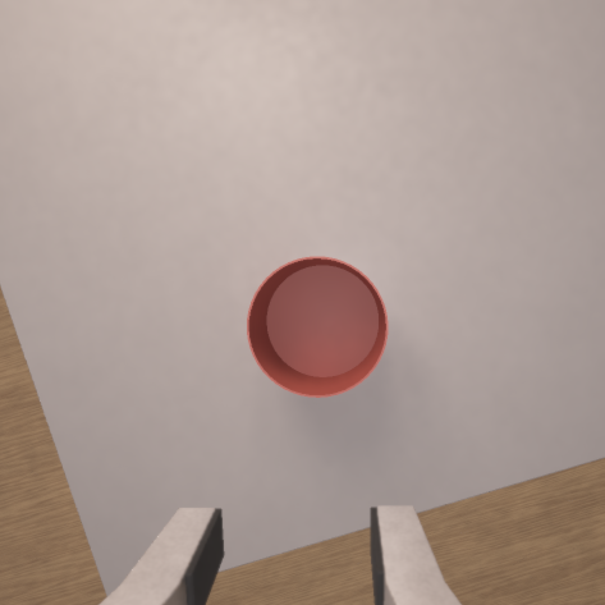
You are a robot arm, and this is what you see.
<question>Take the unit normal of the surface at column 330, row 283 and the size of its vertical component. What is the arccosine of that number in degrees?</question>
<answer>0</answer>
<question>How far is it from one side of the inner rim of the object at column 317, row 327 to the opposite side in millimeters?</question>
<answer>111</answer>
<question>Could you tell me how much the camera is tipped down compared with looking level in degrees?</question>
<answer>84</answer>
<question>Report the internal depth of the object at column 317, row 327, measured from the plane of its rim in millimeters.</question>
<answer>80</answer>
